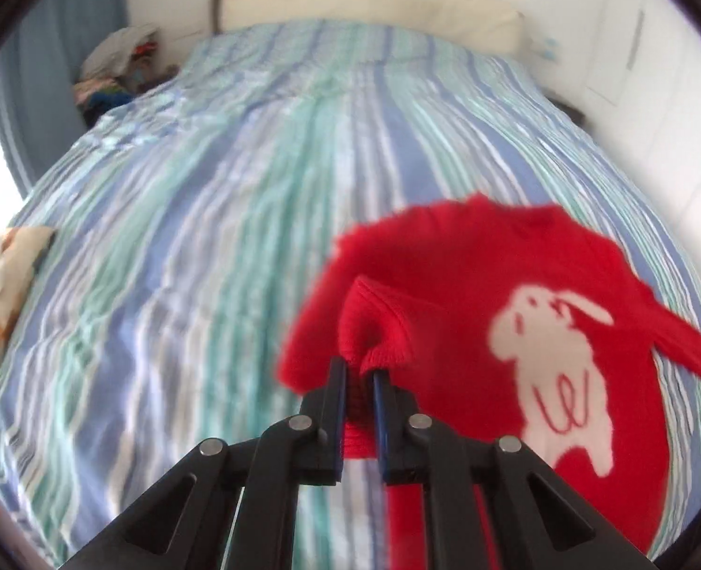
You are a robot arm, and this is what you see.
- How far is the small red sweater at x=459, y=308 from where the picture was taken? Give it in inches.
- 9.4 inches
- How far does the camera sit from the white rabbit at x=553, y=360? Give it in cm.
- 21.4 centimetres
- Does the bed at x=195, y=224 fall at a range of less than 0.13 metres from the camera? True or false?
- false
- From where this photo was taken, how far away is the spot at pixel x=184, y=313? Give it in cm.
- 23.2 centimetres
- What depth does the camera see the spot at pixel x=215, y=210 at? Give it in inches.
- 12.4 inches
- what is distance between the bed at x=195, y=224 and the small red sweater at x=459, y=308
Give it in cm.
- 29.7 centimetres
